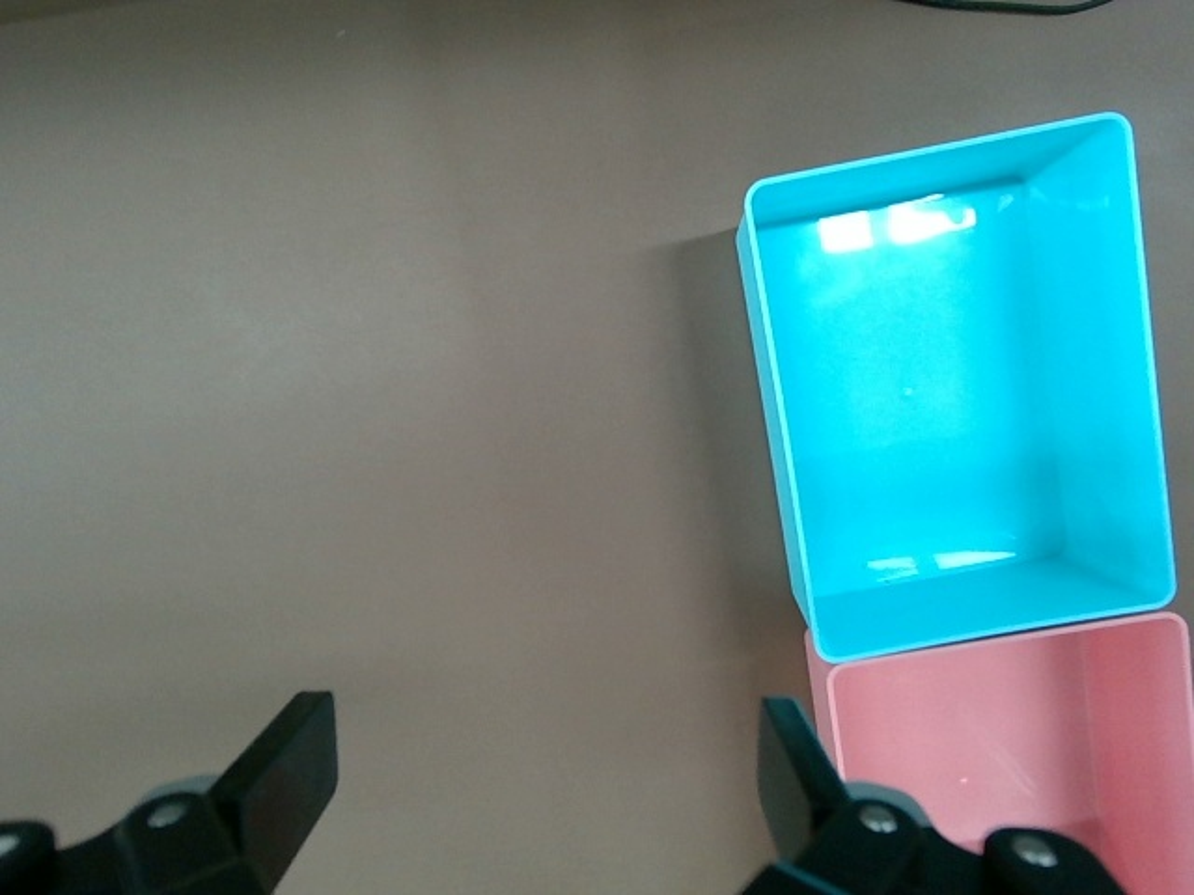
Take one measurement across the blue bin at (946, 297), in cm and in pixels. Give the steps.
True size ≈ 33.0 cm
Edge pixels: (927, 147), (1004, 632)
Apparent size = sqrt((1004 - 927)^2 + (632 - 147)^2) = 491 px
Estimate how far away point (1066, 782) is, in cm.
60.1
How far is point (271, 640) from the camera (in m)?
0.604
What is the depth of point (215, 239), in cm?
57.0
